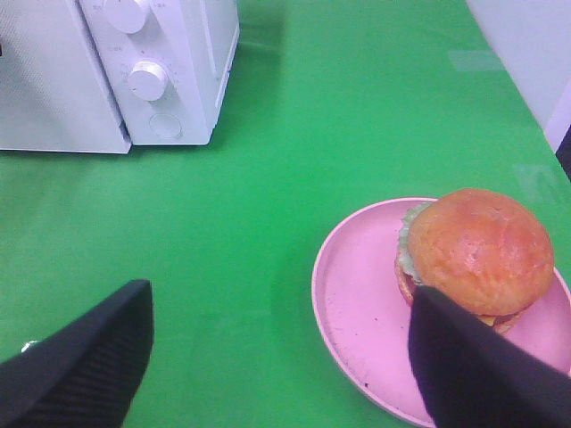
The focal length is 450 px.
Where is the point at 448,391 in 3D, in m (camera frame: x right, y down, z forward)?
(0.035, 0.042, 0.098)

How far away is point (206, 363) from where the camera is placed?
369mm

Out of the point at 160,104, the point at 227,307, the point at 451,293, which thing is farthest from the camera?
the point at 160,104

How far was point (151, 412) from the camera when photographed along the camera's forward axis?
34.6 centimetres

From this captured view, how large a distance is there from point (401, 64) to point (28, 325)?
558mm

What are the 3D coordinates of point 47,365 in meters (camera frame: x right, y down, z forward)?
(-0.041, 0.029, 0.078)

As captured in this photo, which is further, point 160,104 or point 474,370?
point 160,104

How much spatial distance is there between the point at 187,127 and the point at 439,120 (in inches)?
12.18

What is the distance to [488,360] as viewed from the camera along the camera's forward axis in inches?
3.28

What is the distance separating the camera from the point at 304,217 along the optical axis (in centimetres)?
46.7

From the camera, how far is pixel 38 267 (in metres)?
0.440

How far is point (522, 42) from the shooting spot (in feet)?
1.956

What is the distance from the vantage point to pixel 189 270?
0.429 m

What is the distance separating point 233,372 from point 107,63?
318 millimetres

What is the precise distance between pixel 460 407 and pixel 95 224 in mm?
447

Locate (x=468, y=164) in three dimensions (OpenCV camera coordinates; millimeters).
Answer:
(207, -38, 509)

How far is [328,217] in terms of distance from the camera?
466 mm

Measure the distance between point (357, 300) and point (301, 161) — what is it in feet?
0.621

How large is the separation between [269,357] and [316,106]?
339 mm

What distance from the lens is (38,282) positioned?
1.408ft

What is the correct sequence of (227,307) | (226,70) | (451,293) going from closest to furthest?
(451,293) → (227,307) → (226,70)

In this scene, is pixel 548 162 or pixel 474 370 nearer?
pixel 474 370

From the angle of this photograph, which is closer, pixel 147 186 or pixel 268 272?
pixel 268 272
